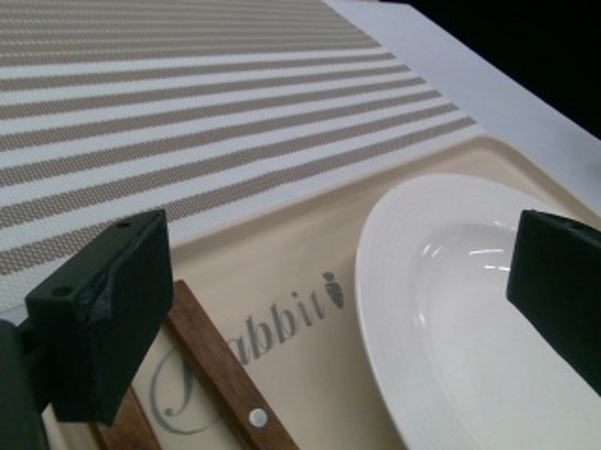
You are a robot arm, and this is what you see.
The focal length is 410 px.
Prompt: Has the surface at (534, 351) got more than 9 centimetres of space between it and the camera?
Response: Yes

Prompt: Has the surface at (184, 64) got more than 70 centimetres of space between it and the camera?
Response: No

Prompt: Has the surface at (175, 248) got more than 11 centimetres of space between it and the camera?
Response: Yes

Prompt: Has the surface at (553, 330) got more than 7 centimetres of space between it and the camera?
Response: Yes

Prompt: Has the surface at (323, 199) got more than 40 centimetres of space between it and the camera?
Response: No

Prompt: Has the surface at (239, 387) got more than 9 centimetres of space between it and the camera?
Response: Yes

